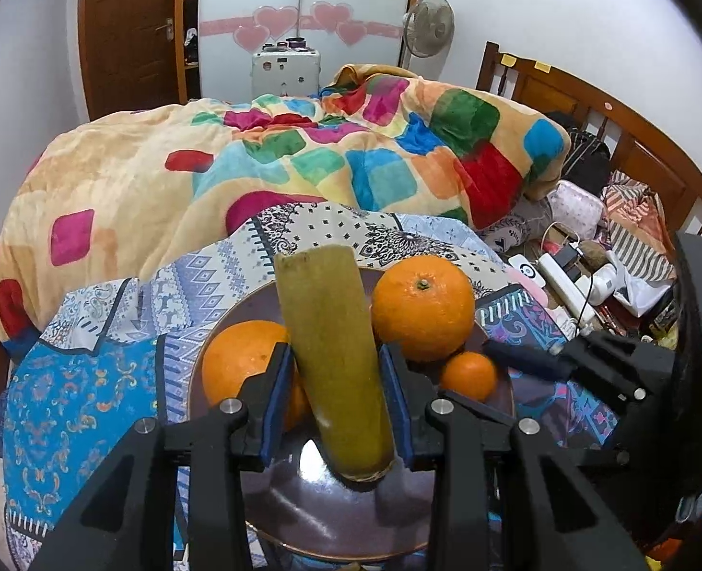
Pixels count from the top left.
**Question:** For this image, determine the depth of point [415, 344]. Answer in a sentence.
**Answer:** Its depth is about 6.3 inches.

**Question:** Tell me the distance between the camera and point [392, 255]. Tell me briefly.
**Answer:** 11.6 inches, roughly.

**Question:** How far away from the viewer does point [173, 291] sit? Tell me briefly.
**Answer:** Roughly 11.3 inches.

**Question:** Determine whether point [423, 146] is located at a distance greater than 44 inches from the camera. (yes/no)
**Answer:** No.

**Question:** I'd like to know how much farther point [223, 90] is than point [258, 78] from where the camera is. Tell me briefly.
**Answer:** Looks like 8.1 inches.

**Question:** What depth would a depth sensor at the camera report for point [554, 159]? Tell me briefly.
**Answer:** 17.6 inches from the camera.

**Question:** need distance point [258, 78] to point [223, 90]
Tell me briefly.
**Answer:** About 15.2 inches apart.

